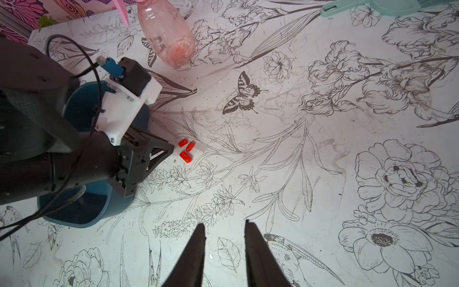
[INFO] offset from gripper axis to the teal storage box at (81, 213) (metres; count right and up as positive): (-0.27, -0.16)
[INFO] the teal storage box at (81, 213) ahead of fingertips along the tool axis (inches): 6
